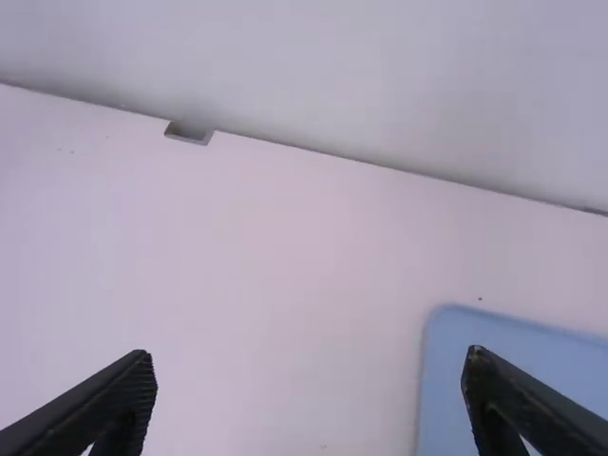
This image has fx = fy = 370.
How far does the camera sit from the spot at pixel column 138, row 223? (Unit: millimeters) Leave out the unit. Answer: 448
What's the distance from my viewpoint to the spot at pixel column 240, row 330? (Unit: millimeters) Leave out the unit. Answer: 395
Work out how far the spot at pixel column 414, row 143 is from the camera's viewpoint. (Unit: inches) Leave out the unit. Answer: 19.6
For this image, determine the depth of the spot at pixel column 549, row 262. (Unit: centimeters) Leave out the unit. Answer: 45.8
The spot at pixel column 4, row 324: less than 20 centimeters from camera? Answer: No
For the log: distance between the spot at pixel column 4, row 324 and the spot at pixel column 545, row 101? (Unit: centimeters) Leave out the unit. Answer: 62.5
